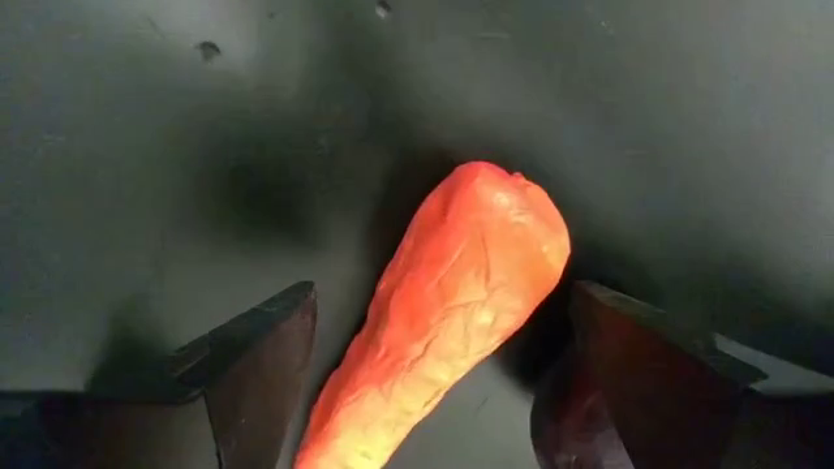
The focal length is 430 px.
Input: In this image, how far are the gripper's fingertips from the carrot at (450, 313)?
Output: 5 mm
